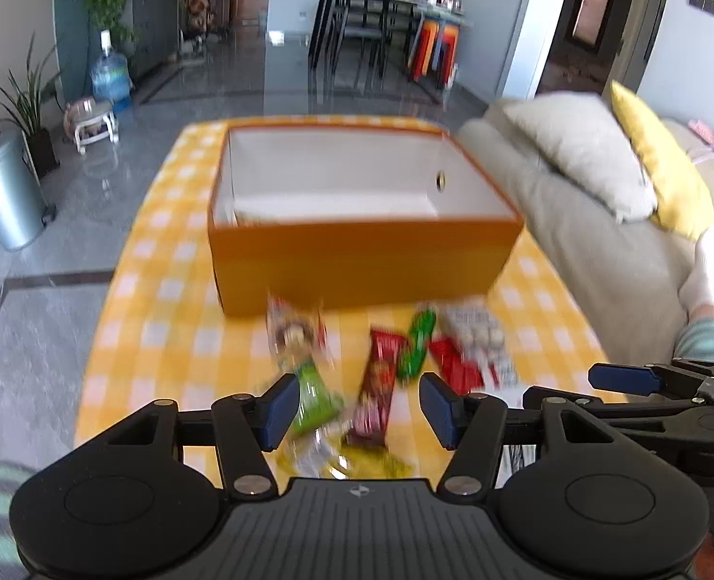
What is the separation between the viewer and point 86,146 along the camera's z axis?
1.373 m

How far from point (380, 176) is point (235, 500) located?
466 millimetres

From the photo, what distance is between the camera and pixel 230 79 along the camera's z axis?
2199 mm

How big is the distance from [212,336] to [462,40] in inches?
122.12

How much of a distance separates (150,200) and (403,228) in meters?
0.372

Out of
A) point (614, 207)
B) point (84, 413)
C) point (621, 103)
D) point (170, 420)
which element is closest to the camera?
point (170, 420)

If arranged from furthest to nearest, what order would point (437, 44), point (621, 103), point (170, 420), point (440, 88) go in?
point (440, 88) > point (437, 44) > point (621, 103) > point (170, 420)

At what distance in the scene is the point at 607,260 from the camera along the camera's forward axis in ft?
1.741

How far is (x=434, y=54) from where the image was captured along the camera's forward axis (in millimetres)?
2245

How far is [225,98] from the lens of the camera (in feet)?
6.220

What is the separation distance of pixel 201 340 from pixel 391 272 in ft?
0.600

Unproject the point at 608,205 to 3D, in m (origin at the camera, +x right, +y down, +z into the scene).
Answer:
(0.535, -0.182, 0.611)

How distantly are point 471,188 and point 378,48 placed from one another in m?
2.947

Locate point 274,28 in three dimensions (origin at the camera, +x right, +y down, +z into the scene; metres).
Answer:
(-1.048, -3.326, 3.567)

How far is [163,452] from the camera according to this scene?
0.065 meters

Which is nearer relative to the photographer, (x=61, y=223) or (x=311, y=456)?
(x=311, y=456)

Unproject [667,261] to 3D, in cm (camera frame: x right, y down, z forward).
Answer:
(63.2, -6.1, 52.5)

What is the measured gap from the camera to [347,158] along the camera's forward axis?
44.3cm

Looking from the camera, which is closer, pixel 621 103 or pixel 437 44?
pixel 621 103

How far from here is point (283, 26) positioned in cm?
355.1

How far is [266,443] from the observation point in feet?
0.315

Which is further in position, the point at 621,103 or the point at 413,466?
the point at 621,103
